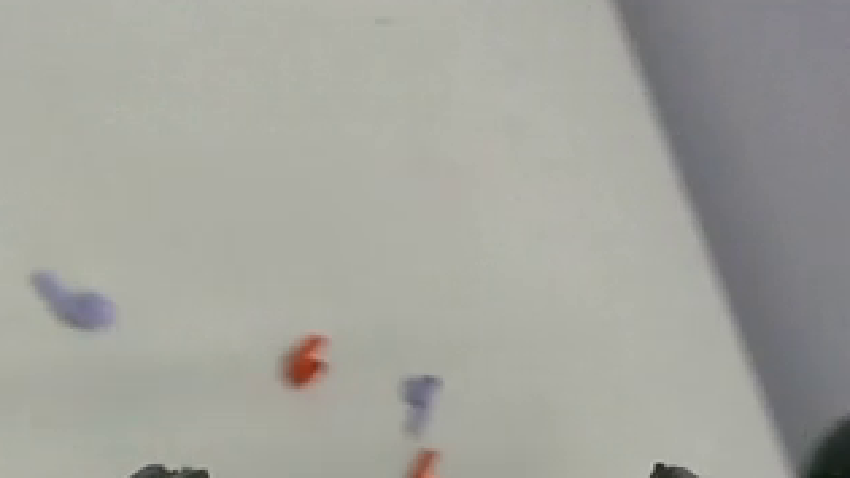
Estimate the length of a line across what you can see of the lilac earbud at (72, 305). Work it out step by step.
Real size ~ 3.1 cm
Edge pixels: (36, 290), (111, 321)
Apparent size = sqrt((111 - 36)**2 + (321 - 290)**2) = 81 px
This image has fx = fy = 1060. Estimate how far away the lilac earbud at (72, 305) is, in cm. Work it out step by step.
Distance = focal length * real size / apparent size = 1060 * 3.1 / 81 = 40.6 cm
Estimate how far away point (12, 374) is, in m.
0.397
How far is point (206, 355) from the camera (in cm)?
45.9
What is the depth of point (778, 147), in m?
0.798
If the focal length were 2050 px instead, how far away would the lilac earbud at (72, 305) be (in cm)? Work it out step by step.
Distance = focal length * real size / apparent size = 2050 * 3.1 / 81 = 78.5 cm
